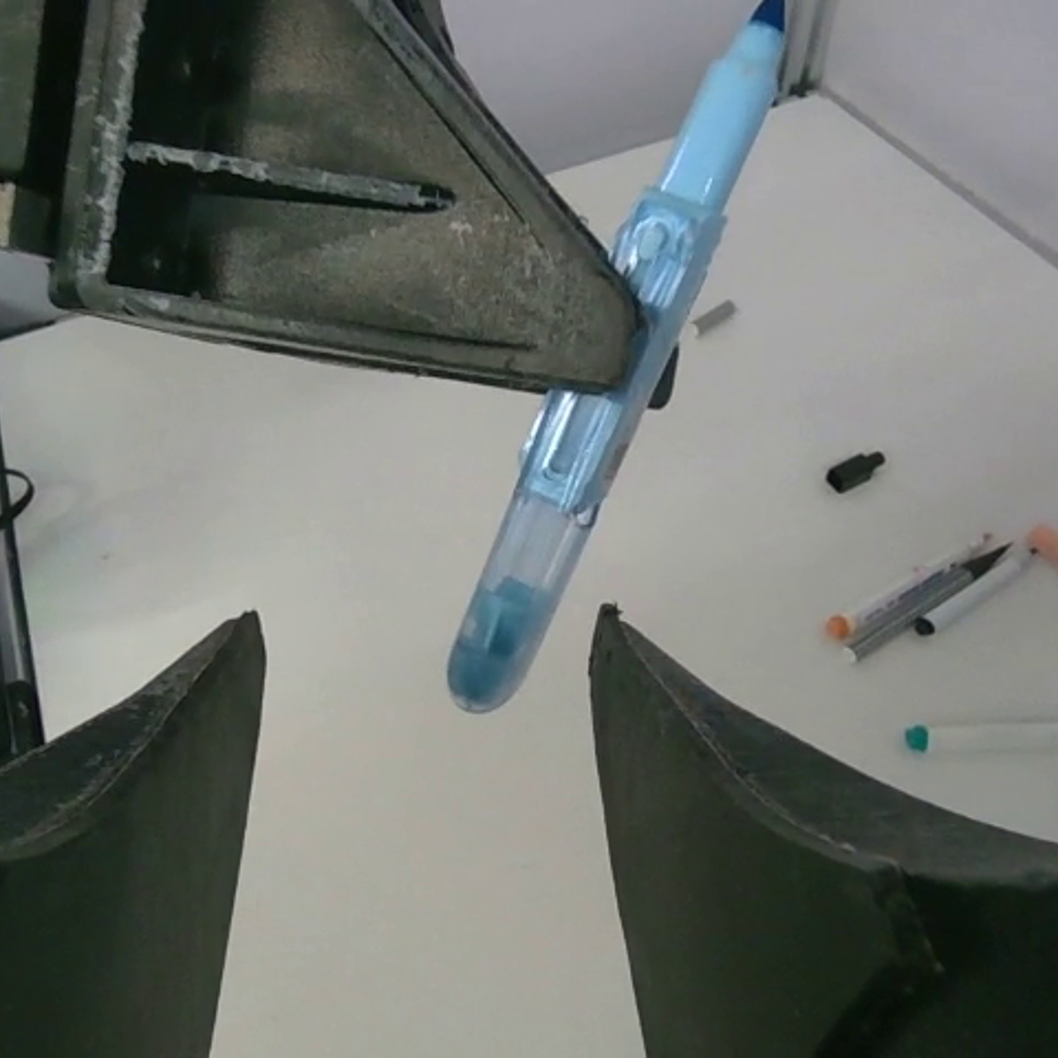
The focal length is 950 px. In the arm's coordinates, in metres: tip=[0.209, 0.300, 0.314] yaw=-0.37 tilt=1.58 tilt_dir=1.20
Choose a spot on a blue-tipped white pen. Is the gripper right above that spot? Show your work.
Blue-tipped white pen: at (569, 457)
Going straight down, the gripper lands at: (429, 650)
Gap right in the picture ~ 0.023 m
Gap up in the picture ~ 0.016 m
Picture right, in the arm's axes = (cos(yaw), sin(yaw)) = (cos(-0.37), sin(-0.37)) = (0.932, -0.362)
Picture up, in the arm's axes = (-sin(yaw), cos(yaw)) = (0.362, 0.932)
Move = gap right * picture right + gap up * picture up = 0.023 * (0.932, -0.362) + 0.016 * (0.362, 0.932) = (0.027, 0.007) m
Goal = tip + move = (0.209, 0.300) + (0.027, 0.007) = (0.236, 0.307) m
Length of the move = sqrt(0.027**2 + 0.007**2) = 0.028 m
Lined up (within 0.02 m)? 0.028 >= 0.02, so no
